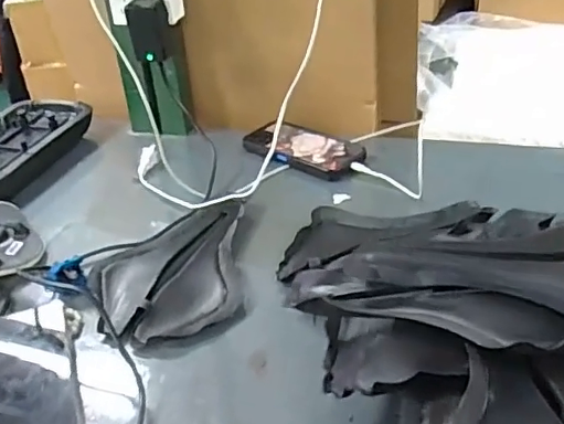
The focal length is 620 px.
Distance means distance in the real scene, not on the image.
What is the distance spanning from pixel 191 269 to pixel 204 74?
0.388m

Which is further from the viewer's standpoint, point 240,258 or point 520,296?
point 240,258

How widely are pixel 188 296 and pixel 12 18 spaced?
1.576 metres

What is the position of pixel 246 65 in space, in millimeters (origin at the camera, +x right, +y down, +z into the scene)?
(-52, -214, 892)

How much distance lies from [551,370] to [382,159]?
0.507 meters

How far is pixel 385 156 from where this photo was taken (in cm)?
85.6

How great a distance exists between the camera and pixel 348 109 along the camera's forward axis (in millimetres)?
852

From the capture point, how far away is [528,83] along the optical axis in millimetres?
2187

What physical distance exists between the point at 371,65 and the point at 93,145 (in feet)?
1.457

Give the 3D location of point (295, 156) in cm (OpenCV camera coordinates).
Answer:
(1.7, -7.4, 81.5)

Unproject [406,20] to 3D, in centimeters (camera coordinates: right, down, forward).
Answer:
(17.7, -27.2, 86.9)

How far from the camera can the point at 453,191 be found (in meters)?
0.732

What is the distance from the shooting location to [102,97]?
3.422 feet

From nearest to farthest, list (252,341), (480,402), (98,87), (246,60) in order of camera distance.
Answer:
(480,402) → (252,341) → (246,60) → (98,87)

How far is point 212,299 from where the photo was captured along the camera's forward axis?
0.598 metres

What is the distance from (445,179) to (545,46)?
1.675 m

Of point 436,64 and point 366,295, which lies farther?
point 436,64

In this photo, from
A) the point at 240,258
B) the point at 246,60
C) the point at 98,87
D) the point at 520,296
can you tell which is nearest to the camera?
the point at 520,296

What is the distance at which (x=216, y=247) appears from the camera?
2.190ft

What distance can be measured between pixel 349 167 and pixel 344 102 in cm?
11.0

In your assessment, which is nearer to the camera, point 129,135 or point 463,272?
point 463,272

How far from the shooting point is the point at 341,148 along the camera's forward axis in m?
0.829

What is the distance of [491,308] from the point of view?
0.407 m
